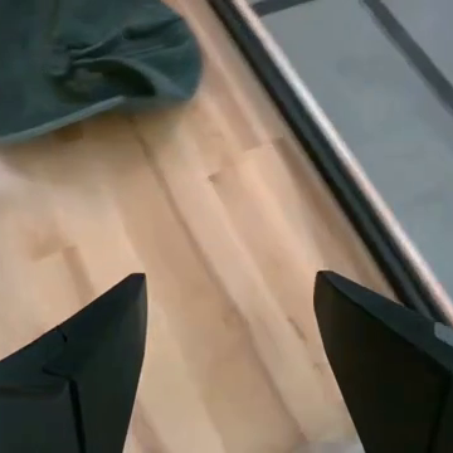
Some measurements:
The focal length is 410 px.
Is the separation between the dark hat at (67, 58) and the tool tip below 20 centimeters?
No
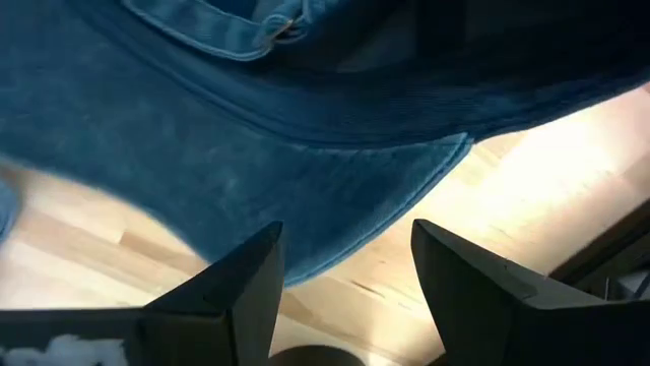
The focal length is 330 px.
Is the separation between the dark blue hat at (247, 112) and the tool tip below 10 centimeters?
Yes
